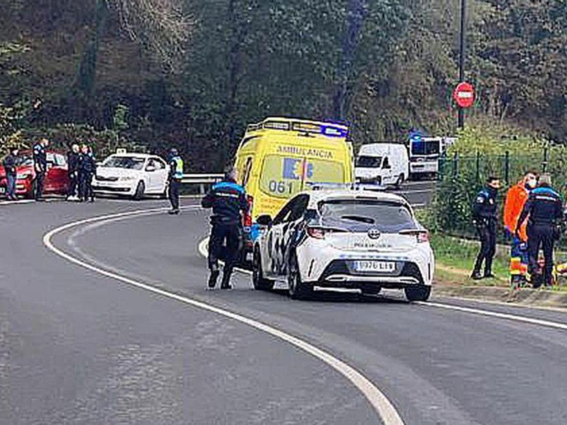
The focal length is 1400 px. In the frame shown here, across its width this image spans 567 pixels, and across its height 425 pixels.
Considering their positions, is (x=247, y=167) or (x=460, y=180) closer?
(x=247, y=167)

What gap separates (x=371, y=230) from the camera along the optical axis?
689 inches

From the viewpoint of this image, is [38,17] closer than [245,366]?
No

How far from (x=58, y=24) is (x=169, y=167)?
53.8 feet

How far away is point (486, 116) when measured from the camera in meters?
64.2

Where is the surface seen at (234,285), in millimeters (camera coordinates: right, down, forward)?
(-736, 1088, 20821)

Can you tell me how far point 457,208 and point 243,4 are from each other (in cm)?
2552

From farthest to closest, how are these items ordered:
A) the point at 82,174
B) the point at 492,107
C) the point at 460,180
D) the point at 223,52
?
1. the point at 492,107
2. the point at 223,52
3. the point at 82,174
4. the point at 460,180

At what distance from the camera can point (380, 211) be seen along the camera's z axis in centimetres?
1783

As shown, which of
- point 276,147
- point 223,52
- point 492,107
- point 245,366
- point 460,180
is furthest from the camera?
point 492,107

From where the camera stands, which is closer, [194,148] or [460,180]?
[460,180]

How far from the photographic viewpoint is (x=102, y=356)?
39.2 feet

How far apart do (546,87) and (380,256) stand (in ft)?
171

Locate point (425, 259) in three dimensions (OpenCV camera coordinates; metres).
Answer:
(1.79, 0.59, 17.63)

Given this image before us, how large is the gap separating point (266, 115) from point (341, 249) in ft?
129

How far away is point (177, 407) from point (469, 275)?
1472 centimetres

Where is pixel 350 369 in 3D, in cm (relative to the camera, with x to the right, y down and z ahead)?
(55, 128, 1140)

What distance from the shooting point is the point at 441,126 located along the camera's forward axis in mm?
66147

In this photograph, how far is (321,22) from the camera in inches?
2156

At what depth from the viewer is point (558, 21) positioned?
223ft

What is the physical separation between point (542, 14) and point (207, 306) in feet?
180

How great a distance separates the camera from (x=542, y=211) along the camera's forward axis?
1993cm

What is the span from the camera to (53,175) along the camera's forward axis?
42521 millimetres
